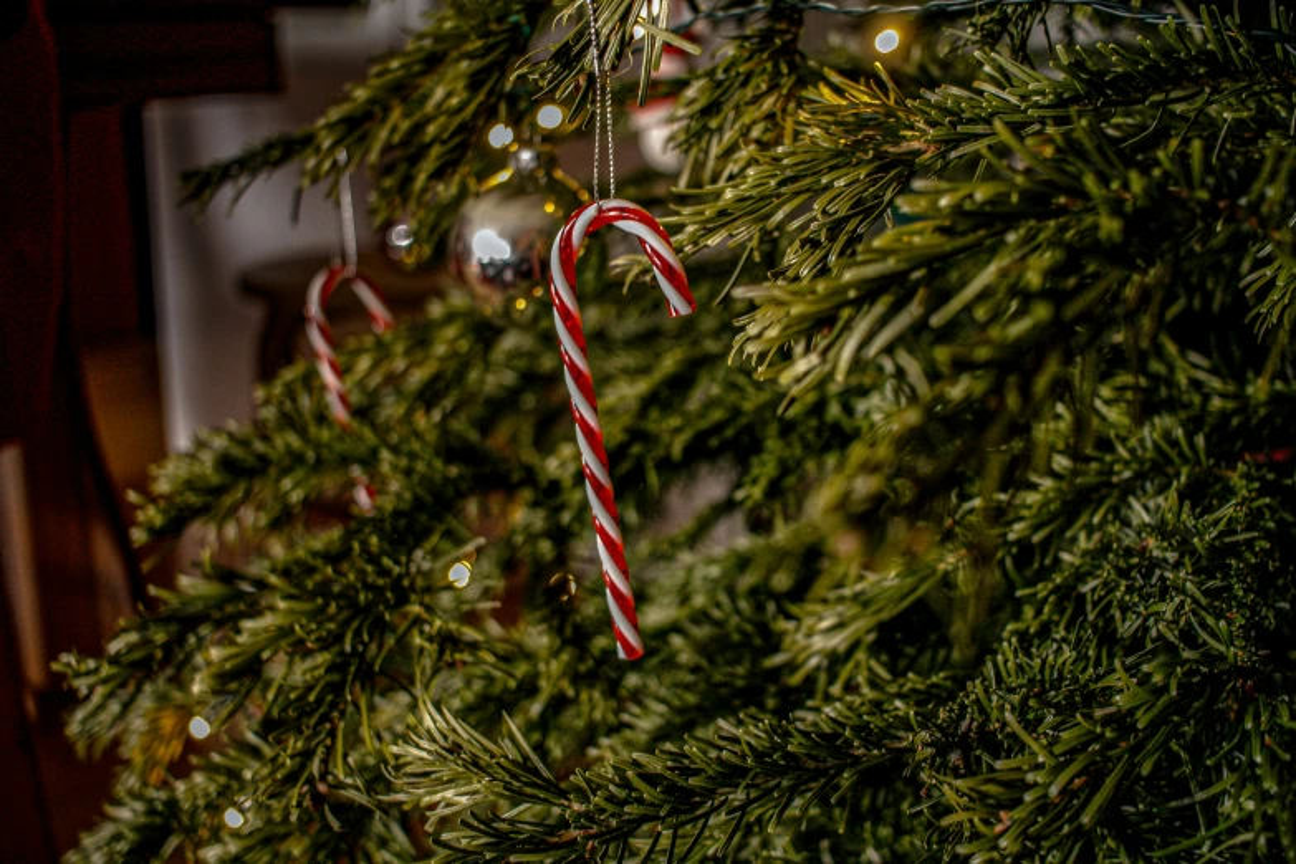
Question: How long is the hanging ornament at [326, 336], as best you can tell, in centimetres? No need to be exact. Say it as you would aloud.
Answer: fifteen centimetres

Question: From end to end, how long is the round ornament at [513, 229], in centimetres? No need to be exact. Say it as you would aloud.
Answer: six centimetres

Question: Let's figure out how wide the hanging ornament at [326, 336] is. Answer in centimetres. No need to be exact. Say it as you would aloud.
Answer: four centimetres

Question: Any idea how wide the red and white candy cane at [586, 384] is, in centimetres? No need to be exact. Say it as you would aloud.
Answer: four centimetres

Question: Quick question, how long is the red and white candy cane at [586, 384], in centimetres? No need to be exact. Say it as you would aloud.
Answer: twelve centimetres

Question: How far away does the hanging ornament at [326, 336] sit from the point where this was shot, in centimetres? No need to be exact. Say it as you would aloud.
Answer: forty-six centimetres

